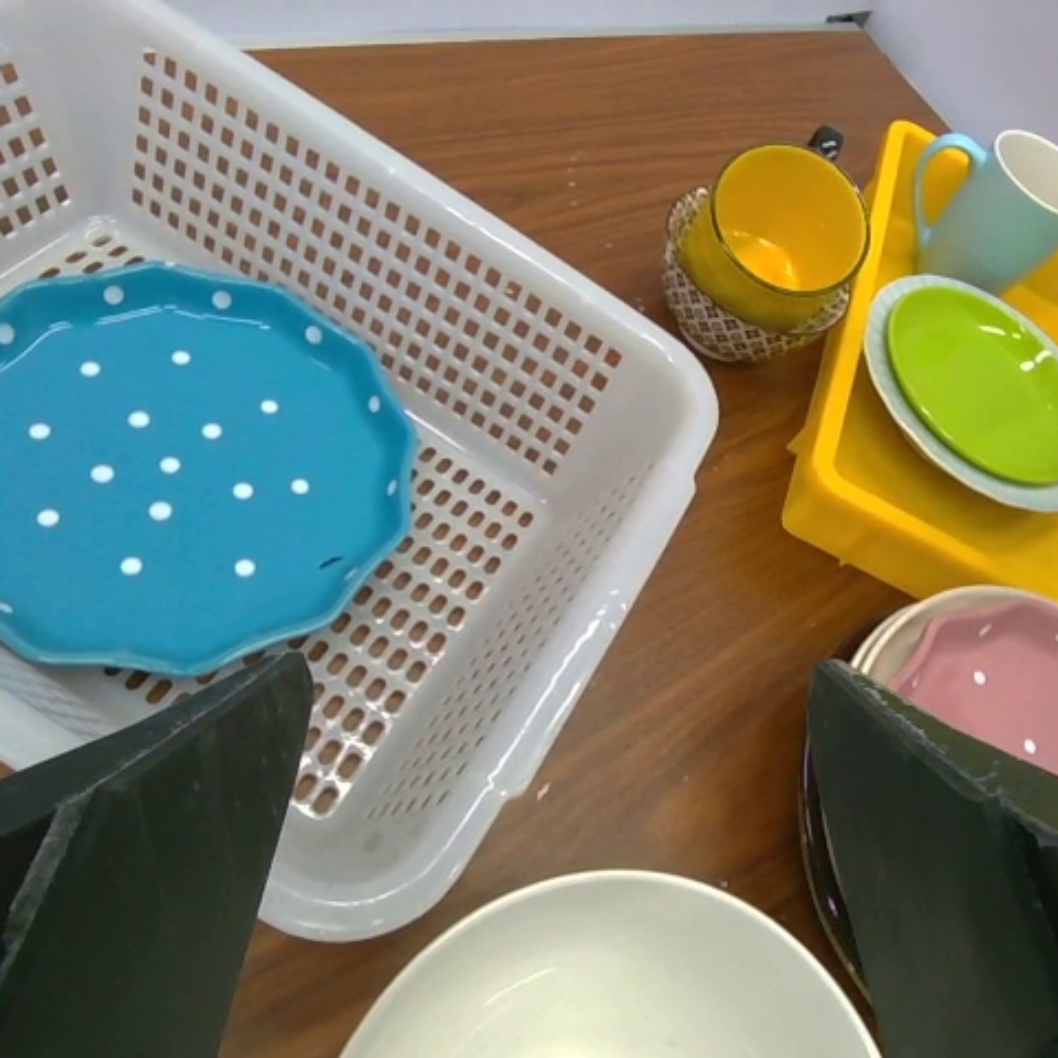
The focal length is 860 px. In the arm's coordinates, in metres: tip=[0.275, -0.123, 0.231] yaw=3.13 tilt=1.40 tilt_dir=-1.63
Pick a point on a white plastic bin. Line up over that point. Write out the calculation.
White plastic bin: at (67, 133)
Going straight down, the gripper lands at: (446, 828)
Gap right in the image ≈ -0.194 m
Gap up in the image ≈ 0.300 m
Image right, in the arm's axes = (cos(yaw), sin(yaw)) = (cos(3.13), sin(3.13)) = (-1.000, 0.012)
Image up, in the arm's axes = (-sin(yaw), cos(yaw)) = (-0.012, -1.000)
Move = gap right · image right + gap up · image up = -0.194 · (-1.000, 0.012) + 0.300 · (-0.012, -1.000) = (0.190, -0.302) m
Goal = tip + move = (0.275, -0.123) + (0.190, -0.302) = (0.465, -0.425) m
Distance to move = √(0.190² + (-0.302)²) = 0.357 m
Lined up to begin with (within 0.02 m)? 0.357 ≥ 0.02, so no
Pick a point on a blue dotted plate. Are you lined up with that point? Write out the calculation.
Blue dotted plate: at (150, 461)
Going straight down, the gripper lands at: (446, 828)
Gap right in the image ≈ -0.126 m
Gap up in the image ≈ 0.158 m
Image right, in the arm's axes = (cos(yaw), sin(yaw)) = (cos(3.13), sin(3.13)) = (-1.000, 0.012)
Image up, in the arm's axes = (-sin(yaw), cos(yaw)) = (-0.012, -1.000)
Move = gap right · image right + gap up · image up = -0.126 · (-1.000, 0.012) + 0.158 · (-0.012, -1.000) = (0.124, -0.160) m
Goal = tip + move = (0.275, -0.123) + (0.124, -0.160) = (0.399, -0.283) m
Distance to move = √(0.124² + (-0.160)²) = 0.202 m
Lined up (within 0.02 m)? 0.202 ≥ 0.02, so no
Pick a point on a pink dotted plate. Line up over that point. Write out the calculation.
Pink dotted plate: at (1026, 677)
Going straight down, the gripper lands at: (446, 828)
Gap right in the image ≈ 0.255 m
Gap up in the image ≈ 0.090 m
Image right, in the arm's axes = (cos(yaw), sin(yaw)) = (cos(3.13), sin(3.13)) = (-1.000, 0.012)
Image up, in the arm's axes = (-sin(yaw), cos(yaw)) = (-0.012, -1.000)
Move = gap right · image right + gap up · image up = 0.255 · (-1.000, 0.012) + 0.090 · (-0.012, -1.000) = (-0.256, -0.087) m
Goal = tip + move = (0.275, -0.123) + (-0.256, -0.087) = (0.019, -0.210) m
Distance to move = √((-0.256)² + (-0.087)²) = 0.270 m
Lined up to begin with (within 0.02 m)? 0.270 ≥ 0.02, so no
